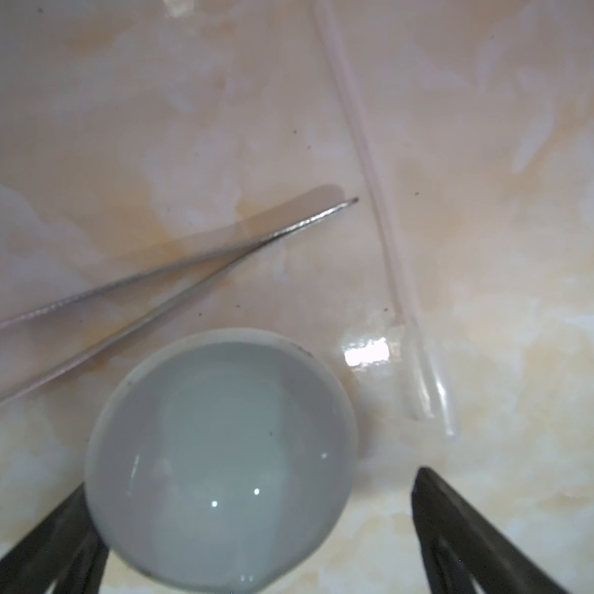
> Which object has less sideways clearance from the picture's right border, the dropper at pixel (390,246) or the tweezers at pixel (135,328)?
the dropper
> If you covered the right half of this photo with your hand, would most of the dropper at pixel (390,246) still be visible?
no
